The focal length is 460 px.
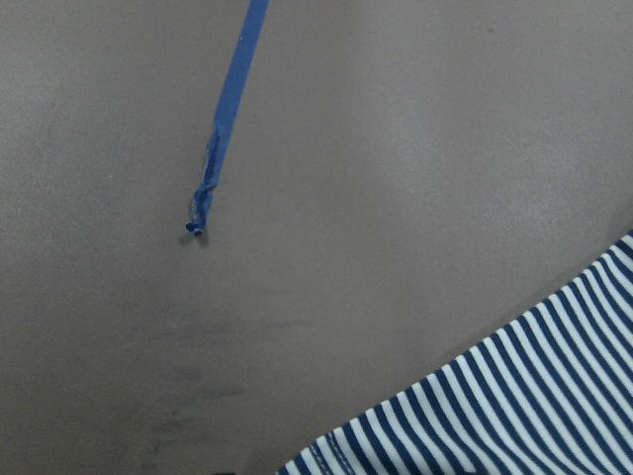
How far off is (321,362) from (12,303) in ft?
0.394

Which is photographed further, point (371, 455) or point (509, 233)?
point (509, 233)

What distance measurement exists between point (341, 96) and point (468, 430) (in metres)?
0.151

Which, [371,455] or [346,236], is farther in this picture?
[346,236]

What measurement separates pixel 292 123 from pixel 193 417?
0.130 m

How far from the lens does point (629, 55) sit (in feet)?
0.754

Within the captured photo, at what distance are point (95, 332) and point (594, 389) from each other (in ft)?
0.596

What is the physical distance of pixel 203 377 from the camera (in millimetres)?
164

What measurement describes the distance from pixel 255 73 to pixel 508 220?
0.442 ft

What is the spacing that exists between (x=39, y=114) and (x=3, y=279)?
0.266 feet

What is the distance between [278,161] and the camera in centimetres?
20.2

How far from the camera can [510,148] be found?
0.675ft

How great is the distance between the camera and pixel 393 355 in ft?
0.550

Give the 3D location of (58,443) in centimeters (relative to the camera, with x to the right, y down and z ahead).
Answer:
(-8.7, 6.9, 15.4)

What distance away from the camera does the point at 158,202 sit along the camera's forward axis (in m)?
0.193

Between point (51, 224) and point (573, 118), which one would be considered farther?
point (573, 118)

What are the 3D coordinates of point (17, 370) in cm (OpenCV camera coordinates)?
(-10.8, 4.7, 16.4)

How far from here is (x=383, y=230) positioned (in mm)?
188

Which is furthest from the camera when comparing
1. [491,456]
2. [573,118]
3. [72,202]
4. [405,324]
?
[573,118]

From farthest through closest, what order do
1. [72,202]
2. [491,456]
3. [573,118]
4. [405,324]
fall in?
[573,118], [72,202], [405,324], [491,456]

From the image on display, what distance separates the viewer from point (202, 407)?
6.29 inches

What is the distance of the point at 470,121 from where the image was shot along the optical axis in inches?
8.34

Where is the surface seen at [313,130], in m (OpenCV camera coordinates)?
(-0.002, -0.050, 0.209)
